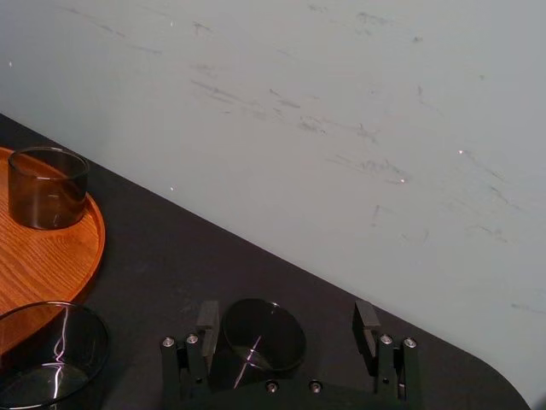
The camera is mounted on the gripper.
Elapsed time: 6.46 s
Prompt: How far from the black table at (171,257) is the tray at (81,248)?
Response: ~8.7 centimeters

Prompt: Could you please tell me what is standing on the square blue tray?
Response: The tray is actually round and orange-brown with a wood grain, and a dark glass cup is standing on it.

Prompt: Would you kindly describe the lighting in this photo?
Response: Rather dim, with some bright reflections

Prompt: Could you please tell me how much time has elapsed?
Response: 6.46 s

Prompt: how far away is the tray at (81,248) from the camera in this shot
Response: ~32.2 centimeters

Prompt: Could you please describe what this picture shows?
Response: A gripper's two black fingers reach over a dark surface holding smoky glass containers and a round wooden-looking piece, beside a scuffed pale wall.

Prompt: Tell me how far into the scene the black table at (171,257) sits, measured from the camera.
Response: ~36.5 centimeters

